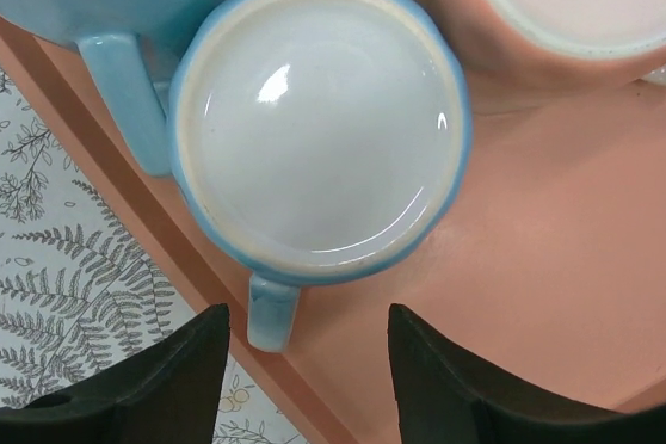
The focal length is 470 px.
For a narrow frame that holds only half the photo, right or left, which half should go in so the handle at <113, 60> is included?

left

Is the handle inside a full-height crop that spans from the image's left edge to the gripper?

yes

If only the left half of the picture were blacked out, would the tray at <567, 230> be mostly blacked out too?

no

